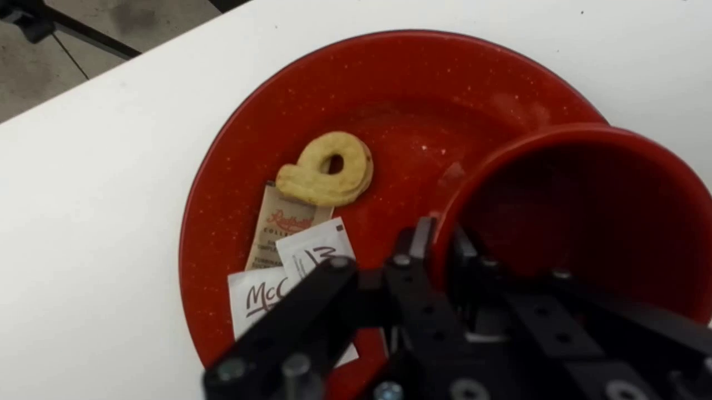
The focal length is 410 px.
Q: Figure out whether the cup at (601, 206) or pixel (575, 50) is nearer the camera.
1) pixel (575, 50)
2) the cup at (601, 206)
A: 2
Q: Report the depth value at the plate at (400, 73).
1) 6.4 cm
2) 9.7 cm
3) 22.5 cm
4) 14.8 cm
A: 3
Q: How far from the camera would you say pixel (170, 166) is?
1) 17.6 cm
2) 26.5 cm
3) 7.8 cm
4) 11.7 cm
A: 2
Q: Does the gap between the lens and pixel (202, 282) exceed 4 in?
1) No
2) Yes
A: 2
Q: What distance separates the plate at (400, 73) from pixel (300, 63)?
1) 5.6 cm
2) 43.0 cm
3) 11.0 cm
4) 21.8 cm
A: 1
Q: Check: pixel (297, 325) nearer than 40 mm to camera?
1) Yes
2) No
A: 2
